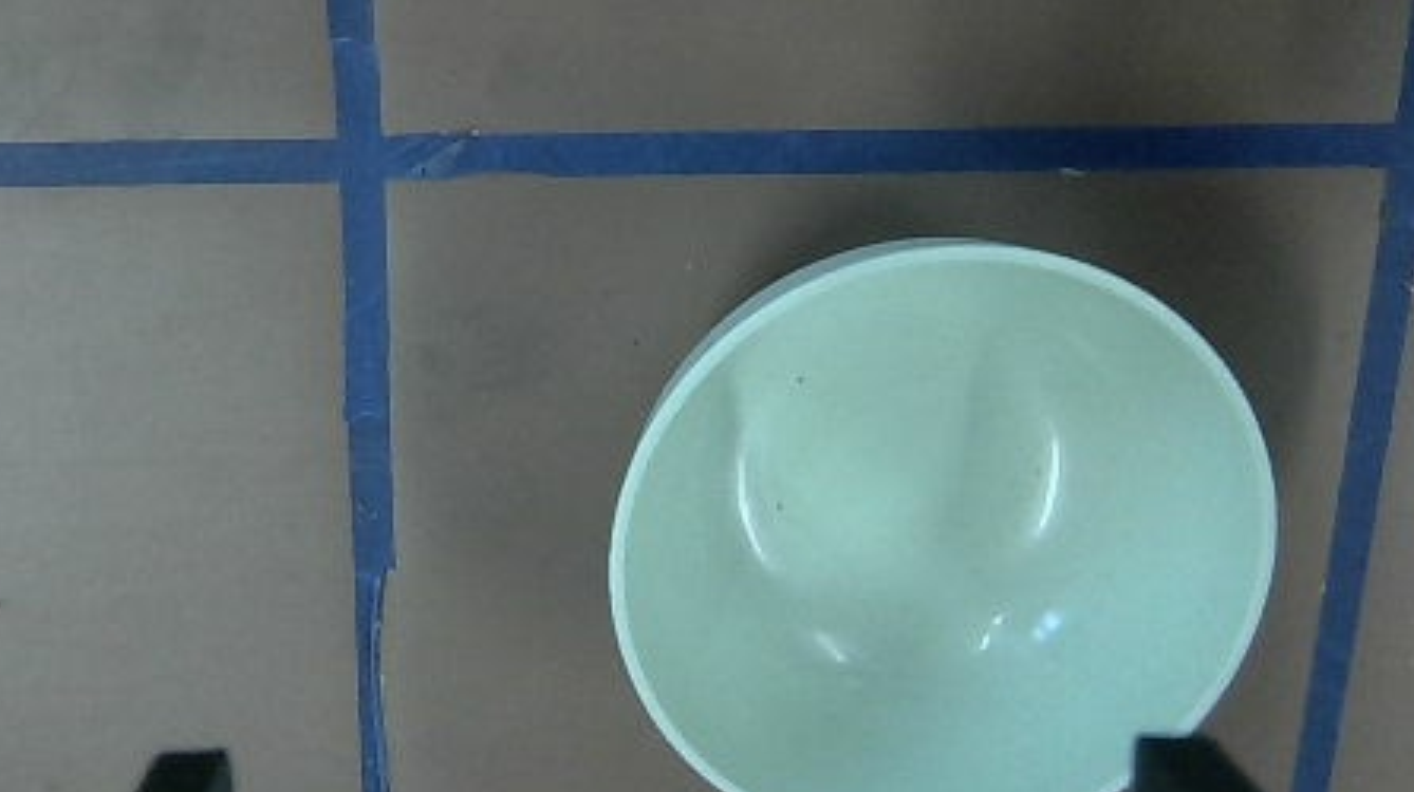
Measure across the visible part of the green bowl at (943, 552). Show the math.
Real span ≈ 13.4 cm
Edge pixels: (613, 546), (1272, 546)
Apparent span = 1272 - 613 = 659 px
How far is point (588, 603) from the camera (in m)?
0.363
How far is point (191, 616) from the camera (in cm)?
36.1
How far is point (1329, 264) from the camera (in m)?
0.342
